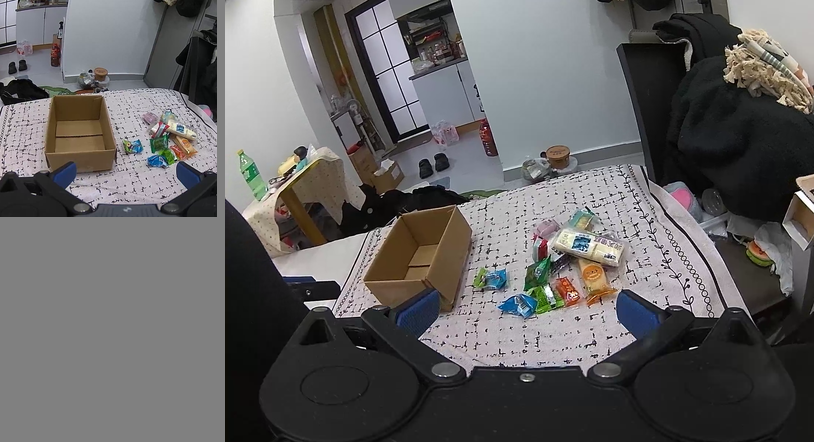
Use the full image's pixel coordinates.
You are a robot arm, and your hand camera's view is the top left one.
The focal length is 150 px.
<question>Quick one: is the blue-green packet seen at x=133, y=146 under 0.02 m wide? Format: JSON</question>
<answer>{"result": false}</answer>
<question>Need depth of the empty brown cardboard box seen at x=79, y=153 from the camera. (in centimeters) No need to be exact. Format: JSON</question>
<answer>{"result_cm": 29}</answer>
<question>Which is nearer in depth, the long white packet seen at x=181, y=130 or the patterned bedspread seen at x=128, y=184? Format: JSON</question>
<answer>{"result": "patterned bedspread"}</answer>
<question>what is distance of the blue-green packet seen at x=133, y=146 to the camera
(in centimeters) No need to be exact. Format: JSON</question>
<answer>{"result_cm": 43}</answer>
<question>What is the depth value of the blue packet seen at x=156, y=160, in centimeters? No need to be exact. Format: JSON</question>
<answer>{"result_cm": 41}</answer>
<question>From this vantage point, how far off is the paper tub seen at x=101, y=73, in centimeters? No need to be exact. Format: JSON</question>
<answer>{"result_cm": 138}</answer>
